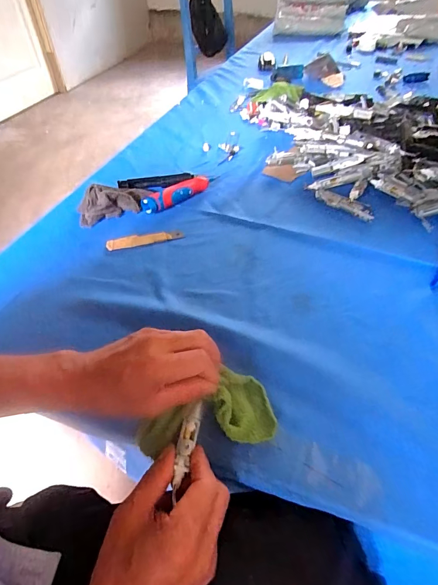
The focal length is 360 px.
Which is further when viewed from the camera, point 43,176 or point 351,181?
point 43,176

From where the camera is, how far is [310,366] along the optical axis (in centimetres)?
39.8

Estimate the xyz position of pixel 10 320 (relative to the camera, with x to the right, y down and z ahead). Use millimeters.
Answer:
(-267, 36, 459)

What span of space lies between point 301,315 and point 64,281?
13.05 inches

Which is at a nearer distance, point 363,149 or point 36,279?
point 36,279

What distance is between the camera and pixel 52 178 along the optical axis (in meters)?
1.909

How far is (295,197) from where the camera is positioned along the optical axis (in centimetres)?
63.0

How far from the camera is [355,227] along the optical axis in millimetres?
557

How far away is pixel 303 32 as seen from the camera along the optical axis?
1337mm

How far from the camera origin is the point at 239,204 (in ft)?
2.026

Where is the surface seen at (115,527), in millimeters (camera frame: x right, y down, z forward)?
(-82, 185, 281)

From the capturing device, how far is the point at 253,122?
0.835m

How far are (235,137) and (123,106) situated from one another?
6.798ft

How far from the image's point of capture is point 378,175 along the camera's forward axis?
0.615 metres

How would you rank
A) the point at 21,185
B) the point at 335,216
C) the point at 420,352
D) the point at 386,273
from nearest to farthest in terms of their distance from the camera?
the point at 420,352 < the point at 386,273 < the point at 335,216 < the point at 21,185

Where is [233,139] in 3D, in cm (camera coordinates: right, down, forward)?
(3.1, -33.3, 77.9)

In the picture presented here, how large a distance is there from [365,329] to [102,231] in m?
0.424

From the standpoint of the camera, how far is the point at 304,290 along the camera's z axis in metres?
0.475

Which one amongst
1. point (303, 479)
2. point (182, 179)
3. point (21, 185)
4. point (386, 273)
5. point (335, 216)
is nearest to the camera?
point (303, 479)

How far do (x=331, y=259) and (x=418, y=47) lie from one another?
3.636 feet

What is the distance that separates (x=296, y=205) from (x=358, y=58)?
2.812 feet

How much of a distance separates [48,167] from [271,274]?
6.267 feet
